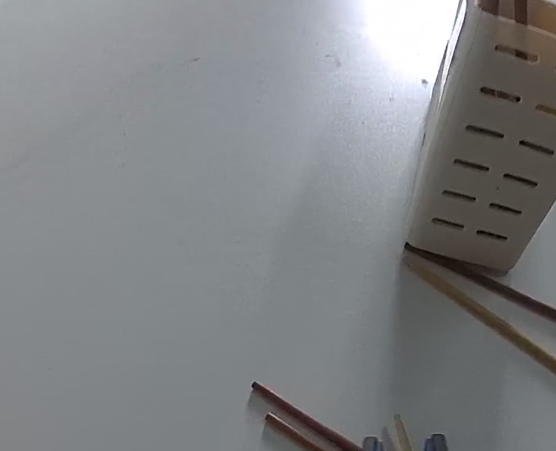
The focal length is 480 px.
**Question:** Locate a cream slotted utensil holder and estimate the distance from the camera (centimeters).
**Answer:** (x=507, y=133), 23.0 cm

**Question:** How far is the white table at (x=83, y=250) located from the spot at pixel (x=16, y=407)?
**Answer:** 11.3 cm

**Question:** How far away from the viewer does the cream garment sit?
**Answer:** not in view

